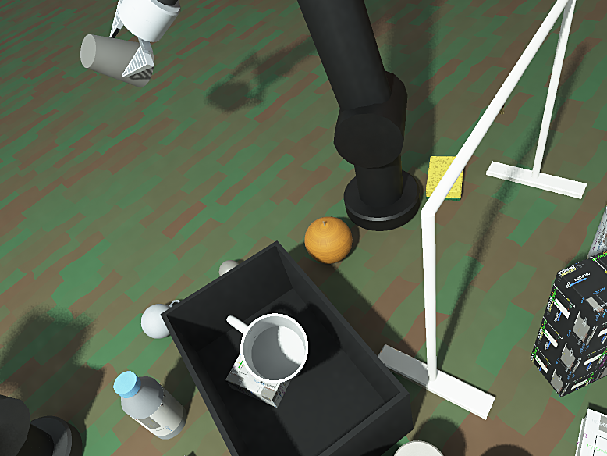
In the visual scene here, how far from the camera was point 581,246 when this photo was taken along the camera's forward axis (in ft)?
2.45

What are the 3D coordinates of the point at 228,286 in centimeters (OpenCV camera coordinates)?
(-11.2, 8.7, 71.6)

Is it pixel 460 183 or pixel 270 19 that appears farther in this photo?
pixel 270 19

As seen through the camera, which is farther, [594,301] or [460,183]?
[460,183]

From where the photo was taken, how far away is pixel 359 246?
83.9 cm

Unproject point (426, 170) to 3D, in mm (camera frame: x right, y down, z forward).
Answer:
(238, -111, 926)

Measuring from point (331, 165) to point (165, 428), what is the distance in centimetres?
58.1

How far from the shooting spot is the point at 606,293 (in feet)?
1.55

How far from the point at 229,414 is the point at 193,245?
1.155 feet

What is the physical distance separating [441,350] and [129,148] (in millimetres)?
896

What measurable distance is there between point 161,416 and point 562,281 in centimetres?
52.2

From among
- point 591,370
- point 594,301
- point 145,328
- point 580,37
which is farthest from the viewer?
point 580,37

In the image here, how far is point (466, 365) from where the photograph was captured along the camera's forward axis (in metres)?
0.66

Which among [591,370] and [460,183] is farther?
[460,183]

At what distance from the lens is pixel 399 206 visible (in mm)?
833

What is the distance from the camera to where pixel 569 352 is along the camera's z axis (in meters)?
0.54

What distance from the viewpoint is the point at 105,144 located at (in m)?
1.23

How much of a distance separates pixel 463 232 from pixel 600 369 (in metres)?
0.30

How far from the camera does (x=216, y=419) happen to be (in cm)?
56.1

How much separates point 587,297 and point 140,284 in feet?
2.36

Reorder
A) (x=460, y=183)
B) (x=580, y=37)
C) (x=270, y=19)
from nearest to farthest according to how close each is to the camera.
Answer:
(x=460, y=183), (x=580, y=37), (x=270, y=19)

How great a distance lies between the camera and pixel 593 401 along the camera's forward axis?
1.963 feet

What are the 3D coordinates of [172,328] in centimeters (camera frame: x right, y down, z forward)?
(-18.1, 13.9, 66.0)
